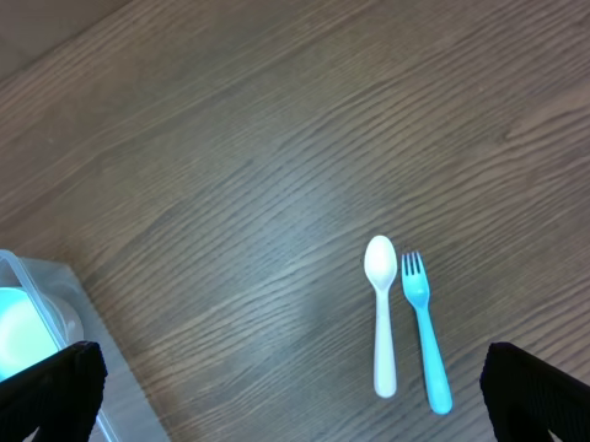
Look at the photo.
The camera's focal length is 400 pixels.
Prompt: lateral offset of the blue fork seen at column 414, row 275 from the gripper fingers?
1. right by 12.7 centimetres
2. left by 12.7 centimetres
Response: 1

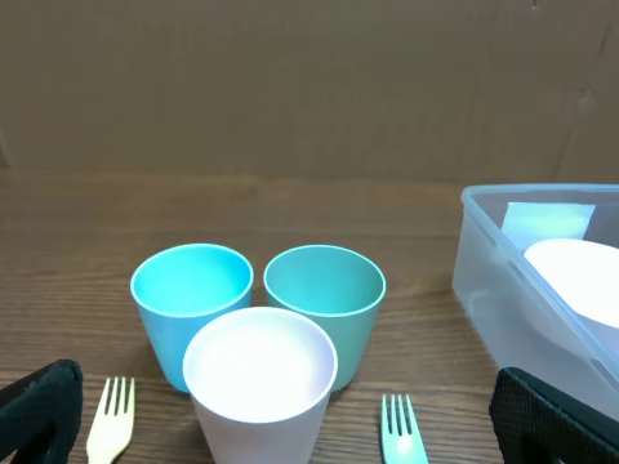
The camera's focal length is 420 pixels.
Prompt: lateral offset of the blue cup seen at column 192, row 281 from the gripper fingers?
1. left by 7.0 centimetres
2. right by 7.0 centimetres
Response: 1

